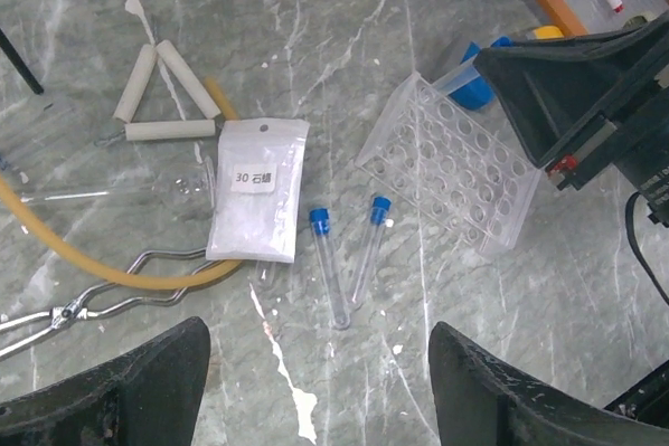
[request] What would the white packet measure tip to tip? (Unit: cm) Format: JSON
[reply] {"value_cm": 9.4}
